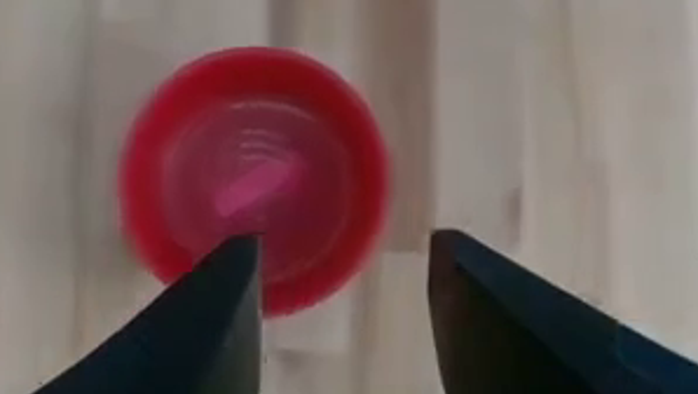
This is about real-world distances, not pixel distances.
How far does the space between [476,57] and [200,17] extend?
0.476 ft

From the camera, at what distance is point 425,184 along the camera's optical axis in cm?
39.0

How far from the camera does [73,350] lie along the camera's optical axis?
372 mm

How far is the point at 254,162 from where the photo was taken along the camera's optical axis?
1.206 feet

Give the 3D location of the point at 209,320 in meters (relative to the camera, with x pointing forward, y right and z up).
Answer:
(0.075, -0.014, -0.012)

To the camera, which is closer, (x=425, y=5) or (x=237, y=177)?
(x=237, y=177)

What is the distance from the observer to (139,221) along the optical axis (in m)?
0.345

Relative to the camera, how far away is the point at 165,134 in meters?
0.351

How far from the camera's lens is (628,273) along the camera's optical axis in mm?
394

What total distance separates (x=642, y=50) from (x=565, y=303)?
356 millimetres

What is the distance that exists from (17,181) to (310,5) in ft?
0.578

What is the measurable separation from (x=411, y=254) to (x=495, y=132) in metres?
0.075

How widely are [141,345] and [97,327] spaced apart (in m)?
0.325

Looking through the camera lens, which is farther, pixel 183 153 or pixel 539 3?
pixel 539 3

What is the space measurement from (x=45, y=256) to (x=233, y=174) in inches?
4.14

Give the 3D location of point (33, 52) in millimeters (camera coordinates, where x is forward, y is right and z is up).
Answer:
(381, -166, 76)

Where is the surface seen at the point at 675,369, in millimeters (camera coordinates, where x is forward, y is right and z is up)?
(71, 28, -15)

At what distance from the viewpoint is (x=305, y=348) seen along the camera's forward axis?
1.251 ft

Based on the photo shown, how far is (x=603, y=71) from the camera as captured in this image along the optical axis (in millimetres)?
400

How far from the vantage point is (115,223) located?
37.8 cm

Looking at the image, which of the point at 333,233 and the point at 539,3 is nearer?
the point at 333,233
